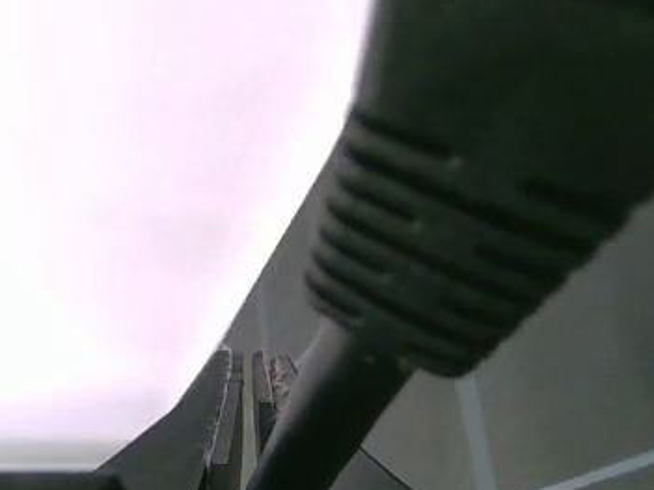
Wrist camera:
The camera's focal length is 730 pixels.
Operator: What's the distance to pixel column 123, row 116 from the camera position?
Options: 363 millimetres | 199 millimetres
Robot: 363 millimetres
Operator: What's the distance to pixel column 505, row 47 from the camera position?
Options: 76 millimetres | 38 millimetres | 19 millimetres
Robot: 38 millimetres
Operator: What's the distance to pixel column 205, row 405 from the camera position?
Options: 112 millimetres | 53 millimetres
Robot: 112 millimetres
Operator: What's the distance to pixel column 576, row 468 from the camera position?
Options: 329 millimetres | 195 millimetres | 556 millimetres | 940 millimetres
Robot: 195 millimetres
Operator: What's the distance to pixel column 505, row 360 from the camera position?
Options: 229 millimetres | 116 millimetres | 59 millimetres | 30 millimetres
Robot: 229 millimetres
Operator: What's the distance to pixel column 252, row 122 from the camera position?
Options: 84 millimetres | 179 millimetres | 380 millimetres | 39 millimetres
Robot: 380 millimetres
